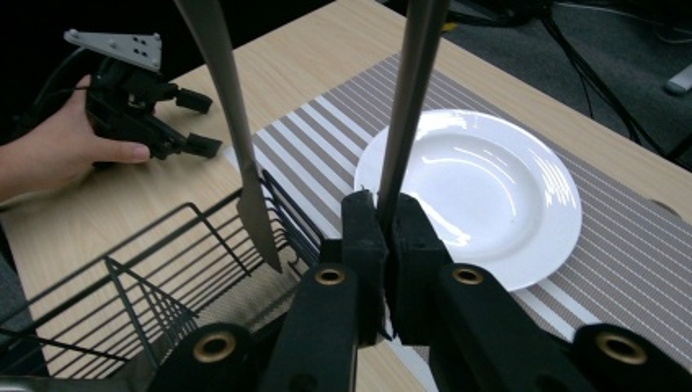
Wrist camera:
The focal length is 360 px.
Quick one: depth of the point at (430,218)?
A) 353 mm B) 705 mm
A)
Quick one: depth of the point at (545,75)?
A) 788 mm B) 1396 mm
B)
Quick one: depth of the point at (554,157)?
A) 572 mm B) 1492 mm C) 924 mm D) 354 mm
D)
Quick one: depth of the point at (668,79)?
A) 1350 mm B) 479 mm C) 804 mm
A)
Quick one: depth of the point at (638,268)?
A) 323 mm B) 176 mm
A)
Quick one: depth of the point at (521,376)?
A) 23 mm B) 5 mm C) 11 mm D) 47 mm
D)
